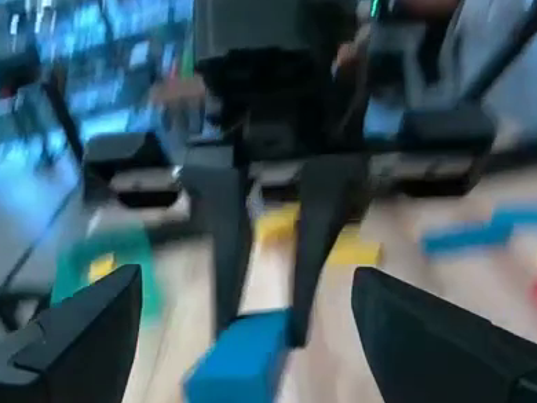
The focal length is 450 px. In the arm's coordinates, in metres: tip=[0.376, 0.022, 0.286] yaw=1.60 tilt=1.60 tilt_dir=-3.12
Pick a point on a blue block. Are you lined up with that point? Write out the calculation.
Blue block: pixel (230, 384)
Spot straight below the gripper: (283, 393)
Gap right in the picture ≈ -0.013 m
Gap up in the picture ≈ 0.002 m
Picture right, in the arm's axes = (cos(yaw), sin(yaw)) = (cos(1.60), sin(1.60)) = (-0.029, 1.000)
Picture up, in the arm's axes = (-sin(yaw), cos(yaw)) = (-1.000, -0.029)
Move = gap right × picture right + gap up × picture up = -0.013 × (-0.029, 1.000) + 0.002 × (-1.000, -0.029) = (-0.002, -0.013) m
Target = tip + move = (0.376, 0.022) + (-0.002, -0.013) = (0.374, 0.009) m
Length of the move = √((-0.002)² + (-0.013)²) = 0.013 m
Lined up (within 0.02 m)? 0.013 < 0.02, so yes
